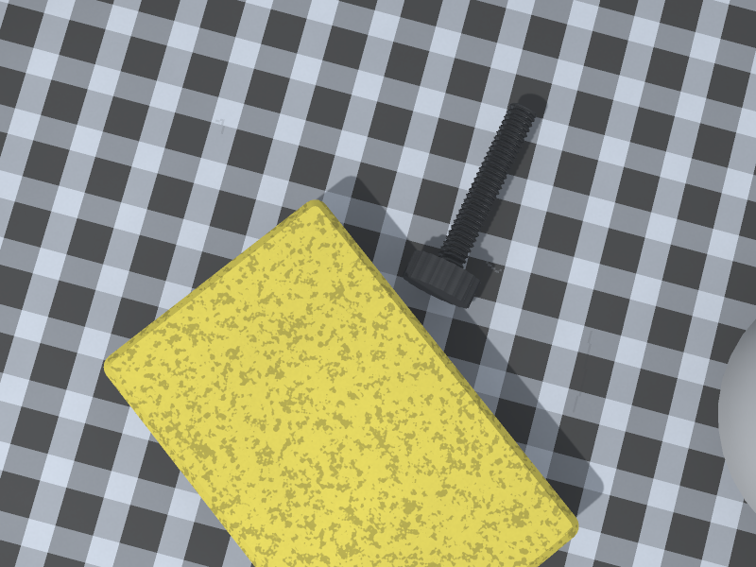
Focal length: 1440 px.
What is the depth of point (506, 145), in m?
0.377
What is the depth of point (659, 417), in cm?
38.2
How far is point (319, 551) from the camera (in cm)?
35.0
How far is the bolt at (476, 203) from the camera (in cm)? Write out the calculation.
Physical span ≈ 5.5 cm
Endpoints: (433, 295), (523, 105)
Apparent span = √((523 - 433)² + (295 - 105)²) = 210 px
Depth = focal length · physical span / apparent span = 1440 · 5.5 / 210 = 37.7 cm
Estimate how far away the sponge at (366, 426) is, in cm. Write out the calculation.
Physical span ≈ 6.8 cm
Endpoints: (231, 535), (449, 360)
Apparent span = √((449 - 231)² + (535 - 360)²) = 280 px
Depth = focal length · physical span / apparent span = 1440 · 6.8 / 280 = 35.0 cm
